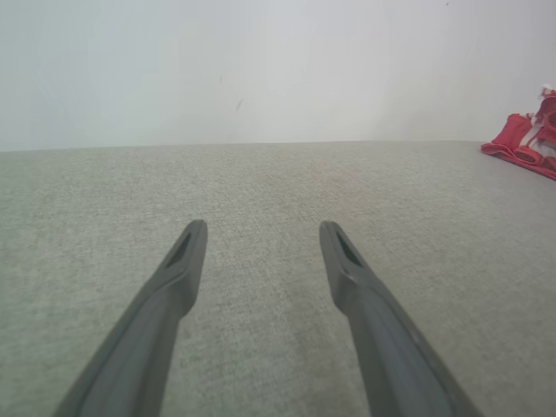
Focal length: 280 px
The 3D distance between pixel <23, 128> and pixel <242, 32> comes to 0.335 meters.
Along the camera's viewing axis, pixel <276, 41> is 0.443 meters out.
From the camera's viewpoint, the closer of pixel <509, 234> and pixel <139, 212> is pixel <139, 212>.
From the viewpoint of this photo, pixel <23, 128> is 0.346 meters away.
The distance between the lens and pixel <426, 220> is 0.196 meters.
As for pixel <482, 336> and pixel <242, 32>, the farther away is pixel <242, 32>.
